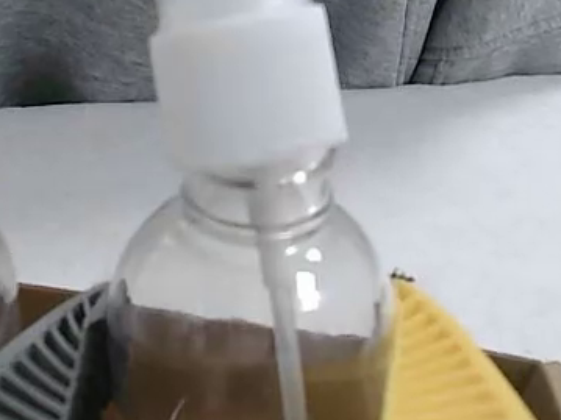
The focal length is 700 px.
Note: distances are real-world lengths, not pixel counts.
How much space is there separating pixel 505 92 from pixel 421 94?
41mm

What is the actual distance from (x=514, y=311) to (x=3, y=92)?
25.2cm

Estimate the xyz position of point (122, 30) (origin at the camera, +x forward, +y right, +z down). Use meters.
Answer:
(0.323, -0.074, -0.085)

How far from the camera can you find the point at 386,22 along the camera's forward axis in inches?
13.69

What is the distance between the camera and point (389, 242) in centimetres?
25.8

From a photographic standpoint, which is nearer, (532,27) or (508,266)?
(508,266)

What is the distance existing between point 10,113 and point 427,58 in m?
0.214

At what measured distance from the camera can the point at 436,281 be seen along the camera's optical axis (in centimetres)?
24.4

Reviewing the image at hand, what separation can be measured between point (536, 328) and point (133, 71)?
0.700 feet

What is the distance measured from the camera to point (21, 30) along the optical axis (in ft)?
1.032

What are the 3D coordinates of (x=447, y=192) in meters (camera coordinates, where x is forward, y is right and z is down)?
(0.283, 0.064, -0.007)

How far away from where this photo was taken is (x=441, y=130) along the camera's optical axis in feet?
1.046

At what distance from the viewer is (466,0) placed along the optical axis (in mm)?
347

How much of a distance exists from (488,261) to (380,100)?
0.357 ft

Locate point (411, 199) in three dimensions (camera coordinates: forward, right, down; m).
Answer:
(0.278, 0.050, -0.004)

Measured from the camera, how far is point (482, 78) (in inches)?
14.53

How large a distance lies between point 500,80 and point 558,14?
1.64 inches

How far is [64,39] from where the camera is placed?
32.3 cm

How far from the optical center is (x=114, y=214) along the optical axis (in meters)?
0.281
